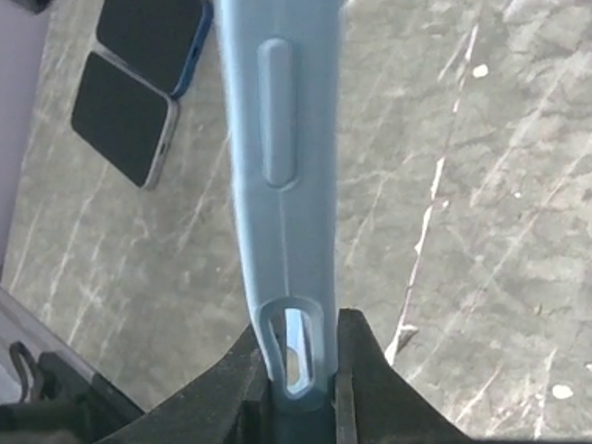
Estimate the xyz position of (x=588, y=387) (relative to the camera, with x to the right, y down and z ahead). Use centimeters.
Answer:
(11.1, 6.3, 24.8)

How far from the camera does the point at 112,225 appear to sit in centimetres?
53.8

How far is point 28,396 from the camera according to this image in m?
0.580

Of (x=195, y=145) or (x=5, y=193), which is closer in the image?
(x=195, y=145)

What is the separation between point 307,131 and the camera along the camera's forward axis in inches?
2.91

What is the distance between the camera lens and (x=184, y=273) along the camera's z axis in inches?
17.98

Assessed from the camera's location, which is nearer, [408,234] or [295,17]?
[295,17]

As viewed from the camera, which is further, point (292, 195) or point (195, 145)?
point (195, 145)

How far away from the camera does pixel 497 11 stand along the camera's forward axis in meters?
0.297

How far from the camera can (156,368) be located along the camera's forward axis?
471 mm

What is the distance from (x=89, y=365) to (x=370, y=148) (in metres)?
0.322

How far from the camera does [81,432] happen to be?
487mm

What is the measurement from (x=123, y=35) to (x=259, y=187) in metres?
0.499

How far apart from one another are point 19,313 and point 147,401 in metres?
0.241

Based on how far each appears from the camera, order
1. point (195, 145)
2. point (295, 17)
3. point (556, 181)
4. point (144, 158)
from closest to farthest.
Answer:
point (295, 17) < point (556, 181) < point (195, 145) < point (144, 158)

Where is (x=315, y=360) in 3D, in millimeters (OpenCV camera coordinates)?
(3, 20, 97)

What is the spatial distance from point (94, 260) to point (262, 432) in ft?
1.595

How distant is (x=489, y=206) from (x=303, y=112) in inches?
9.11

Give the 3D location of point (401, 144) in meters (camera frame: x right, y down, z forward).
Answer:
(0.052, -0.038, 0.330)

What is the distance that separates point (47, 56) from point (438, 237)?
0.500 meters

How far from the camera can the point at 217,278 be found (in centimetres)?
43.0

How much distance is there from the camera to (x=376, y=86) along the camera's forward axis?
346mm

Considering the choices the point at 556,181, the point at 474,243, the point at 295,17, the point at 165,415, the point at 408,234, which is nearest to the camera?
the point at 295,17
